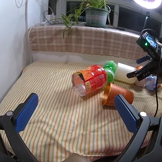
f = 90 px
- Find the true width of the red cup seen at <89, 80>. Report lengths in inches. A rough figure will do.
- 3 in
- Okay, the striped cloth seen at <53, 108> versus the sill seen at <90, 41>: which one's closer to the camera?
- the striped cloth
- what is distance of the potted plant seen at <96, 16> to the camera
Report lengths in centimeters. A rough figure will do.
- 45 cm
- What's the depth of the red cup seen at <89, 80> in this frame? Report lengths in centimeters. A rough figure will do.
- 26 cm
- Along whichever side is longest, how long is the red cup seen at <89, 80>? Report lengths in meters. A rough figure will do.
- 0.12 m
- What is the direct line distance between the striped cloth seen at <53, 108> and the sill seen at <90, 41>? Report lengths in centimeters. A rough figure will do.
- 34 cm
